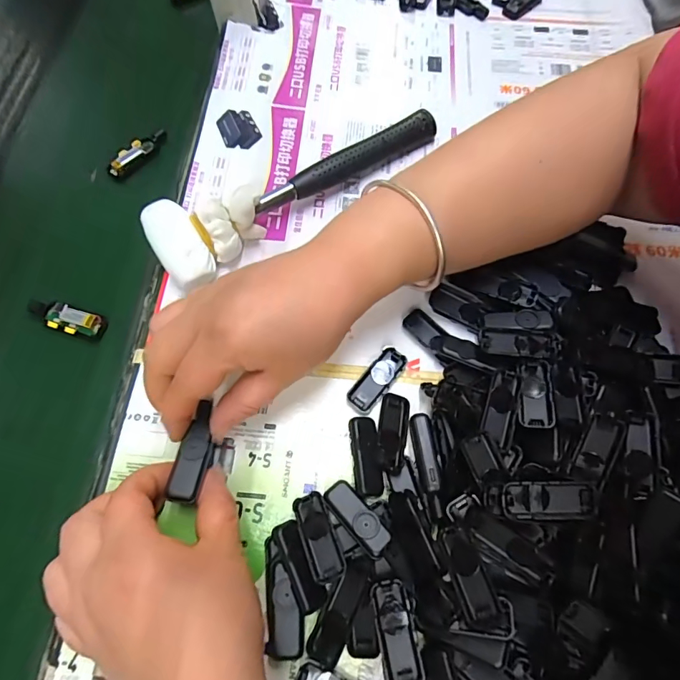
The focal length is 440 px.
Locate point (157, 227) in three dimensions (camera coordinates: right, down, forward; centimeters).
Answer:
(-12.0, -7.4, 28.9)

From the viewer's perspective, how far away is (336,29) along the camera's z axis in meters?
0.411

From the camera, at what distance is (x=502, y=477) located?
0.782 feet

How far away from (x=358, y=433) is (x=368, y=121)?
269mm

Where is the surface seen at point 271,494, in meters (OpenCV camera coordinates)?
(-0.040, 0.091, 0.260)

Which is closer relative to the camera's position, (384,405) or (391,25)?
(384,405)

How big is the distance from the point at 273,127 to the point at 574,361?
0.295 metres

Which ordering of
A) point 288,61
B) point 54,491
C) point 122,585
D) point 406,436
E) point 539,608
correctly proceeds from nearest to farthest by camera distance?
point 122,585, point 539,608, point 406,436, point 288,61, point 54,491

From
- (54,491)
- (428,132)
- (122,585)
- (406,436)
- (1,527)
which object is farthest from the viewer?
(54,491)

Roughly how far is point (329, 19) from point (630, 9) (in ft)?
0.951

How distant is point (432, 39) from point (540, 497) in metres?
0.408

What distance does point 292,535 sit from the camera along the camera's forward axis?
246 millimetres

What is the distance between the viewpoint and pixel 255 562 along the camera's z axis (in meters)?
0.245

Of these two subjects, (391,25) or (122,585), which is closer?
(122,585)

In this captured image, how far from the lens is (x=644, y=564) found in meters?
0.236

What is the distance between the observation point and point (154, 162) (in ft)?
1.228

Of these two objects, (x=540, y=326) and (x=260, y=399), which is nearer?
(x=260, y=399)

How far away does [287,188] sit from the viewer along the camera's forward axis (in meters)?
0.319

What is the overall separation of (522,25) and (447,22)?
7.3 cm

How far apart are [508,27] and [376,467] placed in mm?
429

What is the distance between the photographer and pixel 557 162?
22.8 cm

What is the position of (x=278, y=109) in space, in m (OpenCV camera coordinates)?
(-0.053, -0.197, 0.375)

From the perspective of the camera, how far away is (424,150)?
36.1cm
